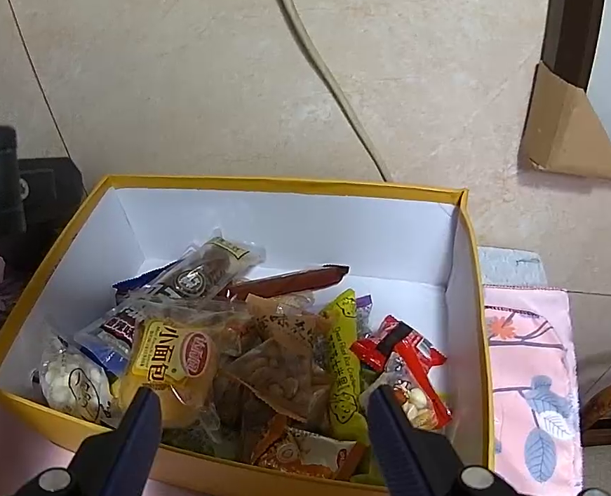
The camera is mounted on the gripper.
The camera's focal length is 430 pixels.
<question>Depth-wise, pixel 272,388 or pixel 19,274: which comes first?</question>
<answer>pixel 272,388</answer>
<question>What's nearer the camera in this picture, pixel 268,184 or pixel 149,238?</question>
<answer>pixel 268,184</answer>
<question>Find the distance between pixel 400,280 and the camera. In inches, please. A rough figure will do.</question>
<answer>16</answer>
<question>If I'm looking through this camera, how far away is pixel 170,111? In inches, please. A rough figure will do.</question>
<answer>15</answer>
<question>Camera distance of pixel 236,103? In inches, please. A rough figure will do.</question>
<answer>15</answer>
